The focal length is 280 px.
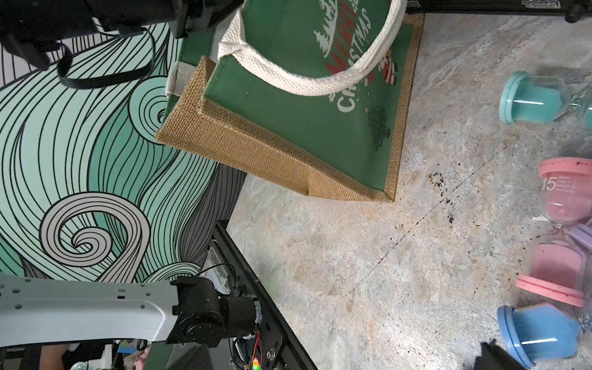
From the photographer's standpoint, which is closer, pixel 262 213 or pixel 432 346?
pixel 432 346

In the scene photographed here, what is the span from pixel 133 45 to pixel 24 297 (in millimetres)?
433

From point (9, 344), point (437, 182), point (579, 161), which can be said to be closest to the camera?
point (579, 161)

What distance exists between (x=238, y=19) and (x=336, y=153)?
0.478 ft

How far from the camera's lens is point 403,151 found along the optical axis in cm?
35.3

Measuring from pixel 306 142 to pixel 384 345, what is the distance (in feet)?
0.77

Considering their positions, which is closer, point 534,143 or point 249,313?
point 534,143

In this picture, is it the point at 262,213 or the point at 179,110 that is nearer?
the point at 179,110

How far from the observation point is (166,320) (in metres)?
0.40

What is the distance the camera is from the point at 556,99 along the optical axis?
208mm

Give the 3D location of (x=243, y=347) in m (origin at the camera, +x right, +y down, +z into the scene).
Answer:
(-0.091, 0.273, 0.500)

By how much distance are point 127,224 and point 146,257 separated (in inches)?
3.63

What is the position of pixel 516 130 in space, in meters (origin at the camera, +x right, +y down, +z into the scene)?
(0.221, -0.051, 0.253)

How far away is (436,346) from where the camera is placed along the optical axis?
0.845 feet

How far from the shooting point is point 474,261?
25.1cm

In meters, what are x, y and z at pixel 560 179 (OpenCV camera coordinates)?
(0.207, -0.005, 0.190)

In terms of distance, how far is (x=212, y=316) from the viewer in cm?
43.7

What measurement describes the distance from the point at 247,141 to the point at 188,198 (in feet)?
1.43

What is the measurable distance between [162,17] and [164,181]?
48.2 centimetres

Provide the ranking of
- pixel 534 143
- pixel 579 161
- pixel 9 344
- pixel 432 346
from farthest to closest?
pixel 9 344, pixel 432 346, pixel 534 143, pixel 579 161

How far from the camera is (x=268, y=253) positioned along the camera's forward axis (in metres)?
0.54

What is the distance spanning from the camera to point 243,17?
0.22m

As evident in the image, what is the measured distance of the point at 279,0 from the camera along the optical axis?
234 millimetres
